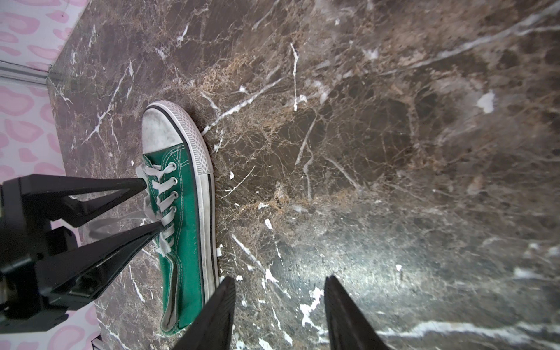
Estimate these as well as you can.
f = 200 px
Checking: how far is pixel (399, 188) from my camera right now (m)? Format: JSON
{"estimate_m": 0.148}
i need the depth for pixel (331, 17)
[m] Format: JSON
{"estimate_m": 0.157}
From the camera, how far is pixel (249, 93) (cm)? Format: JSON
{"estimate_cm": 20.5}
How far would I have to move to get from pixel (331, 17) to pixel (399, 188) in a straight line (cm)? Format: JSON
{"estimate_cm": 13.7}
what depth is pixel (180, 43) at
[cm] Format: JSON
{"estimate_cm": 24.8}
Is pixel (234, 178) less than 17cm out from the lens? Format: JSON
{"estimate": false}
